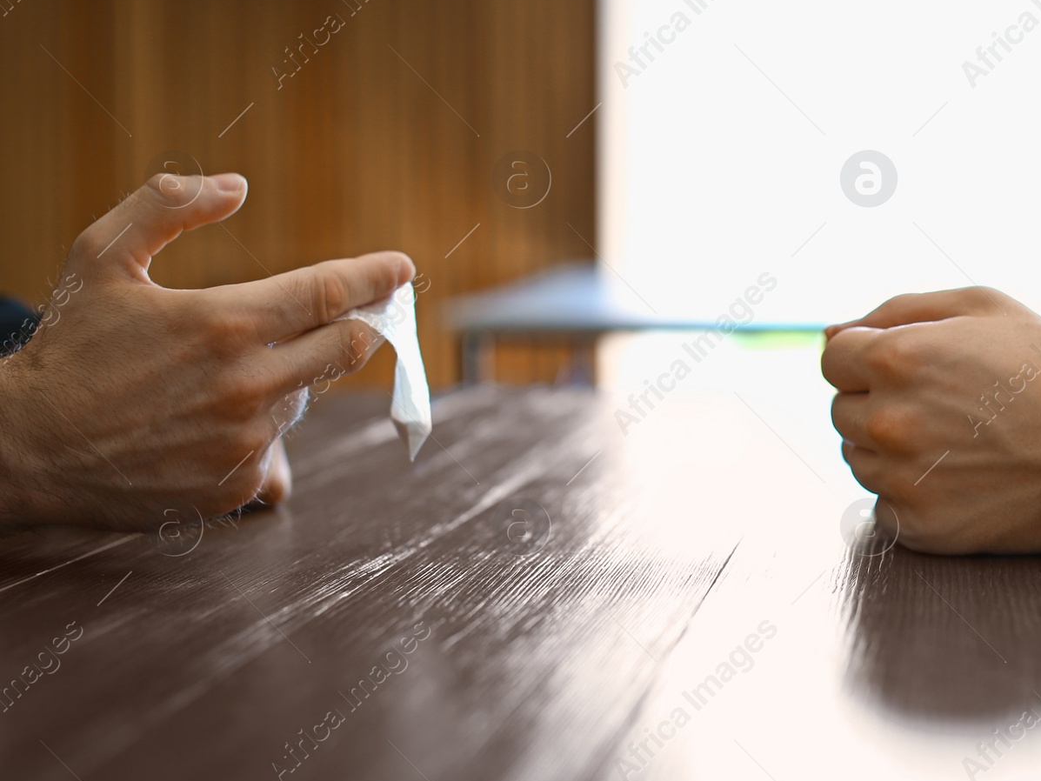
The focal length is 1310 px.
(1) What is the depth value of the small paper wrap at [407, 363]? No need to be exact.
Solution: 19 inches
